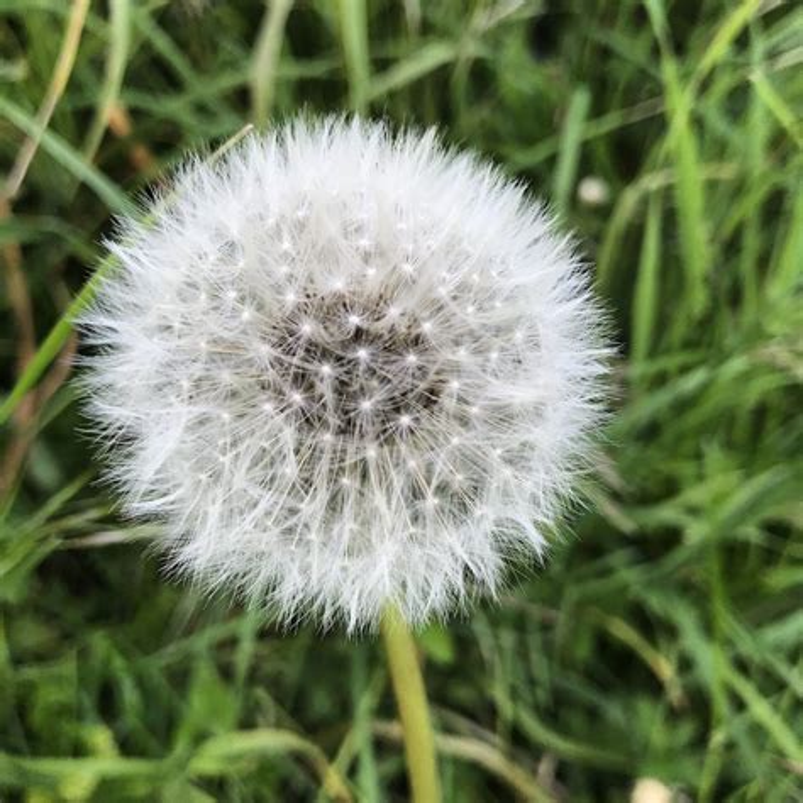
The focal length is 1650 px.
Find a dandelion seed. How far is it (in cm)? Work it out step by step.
Position in the image: (371, 395)
Opposite edges: (92, 309), (590, 441)
Apparent size = √((590 − 92)² + (441 − 309)²) = 515 px
True size ≈ 4.6 cm
Distance = focal length × true size ÷ apparent size = 1650 × 4.6 ÷ 515 = 14.7 cm
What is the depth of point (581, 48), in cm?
19.5
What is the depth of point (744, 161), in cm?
18.4
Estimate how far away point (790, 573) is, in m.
0.182
